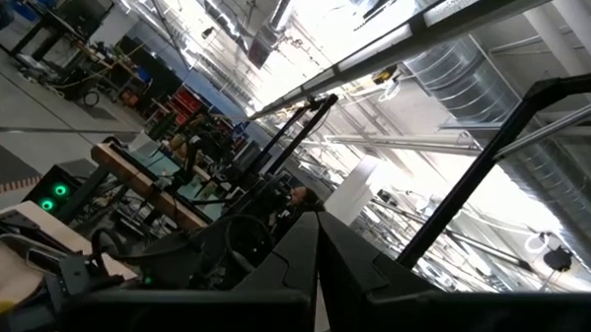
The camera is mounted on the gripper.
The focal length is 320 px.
For this image, is the spot at pixel (477, 118) less than 4.3 metres away from the camera?
Answer:
Yes
I'd like to know which is nearer the camera: the spot at pixel (36, 147) or the spot at pixel (281, 277).
Answer:
The spot at pixel (281, 277)
I'm wondering how far the spot at pixel (487, 322) is from the spot at pixel (326, 156). (in meters) A rough figure will do.
Answer:
5.3 metres
